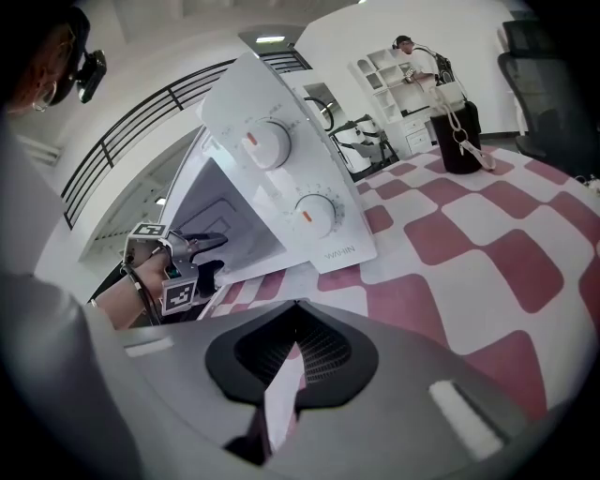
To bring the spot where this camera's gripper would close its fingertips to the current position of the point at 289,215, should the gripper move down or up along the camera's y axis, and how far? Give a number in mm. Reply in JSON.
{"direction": "up", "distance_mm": 77}

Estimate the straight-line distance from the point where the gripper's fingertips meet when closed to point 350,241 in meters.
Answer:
0.089

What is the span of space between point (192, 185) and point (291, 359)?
0.914 ft

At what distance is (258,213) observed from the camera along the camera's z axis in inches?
7.51

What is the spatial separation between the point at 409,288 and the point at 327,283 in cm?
10.4

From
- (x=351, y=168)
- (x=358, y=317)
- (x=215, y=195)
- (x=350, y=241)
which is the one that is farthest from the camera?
(x=351, y=168)

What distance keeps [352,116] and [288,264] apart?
331.6 centimetres

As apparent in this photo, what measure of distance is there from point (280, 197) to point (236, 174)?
77 millimetres

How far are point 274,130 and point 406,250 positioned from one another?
18.7cm

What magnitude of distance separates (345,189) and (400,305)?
4.78 inches

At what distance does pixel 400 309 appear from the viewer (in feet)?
0.353

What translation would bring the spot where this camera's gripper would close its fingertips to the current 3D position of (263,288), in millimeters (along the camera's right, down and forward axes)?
(-69, 52, 173)

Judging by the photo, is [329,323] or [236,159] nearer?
[329,323]

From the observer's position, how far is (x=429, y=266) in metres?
0.116

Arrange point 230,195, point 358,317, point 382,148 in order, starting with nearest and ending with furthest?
point 358,317, point 230,195, point 382,148

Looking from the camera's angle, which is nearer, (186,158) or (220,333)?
(220,333)

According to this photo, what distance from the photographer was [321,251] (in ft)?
0.543

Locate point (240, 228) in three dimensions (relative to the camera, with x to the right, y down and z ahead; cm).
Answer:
(-24.1, -3.8, 54.1)

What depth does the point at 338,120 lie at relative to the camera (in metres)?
2.519

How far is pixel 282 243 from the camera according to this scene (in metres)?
0.215

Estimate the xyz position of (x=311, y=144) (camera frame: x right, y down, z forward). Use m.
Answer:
(0.009, -0.075, 0.101)

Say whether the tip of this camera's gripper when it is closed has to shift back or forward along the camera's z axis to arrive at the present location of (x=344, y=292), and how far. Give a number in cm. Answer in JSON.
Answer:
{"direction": "forward", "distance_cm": 5.7}

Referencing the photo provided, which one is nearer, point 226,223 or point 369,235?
point 369,235

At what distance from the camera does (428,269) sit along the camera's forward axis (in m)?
0.115

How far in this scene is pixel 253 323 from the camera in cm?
7.2

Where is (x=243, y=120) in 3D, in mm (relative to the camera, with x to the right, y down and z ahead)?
(-49, -101, 95)

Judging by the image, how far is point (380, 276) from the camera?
0.150 m
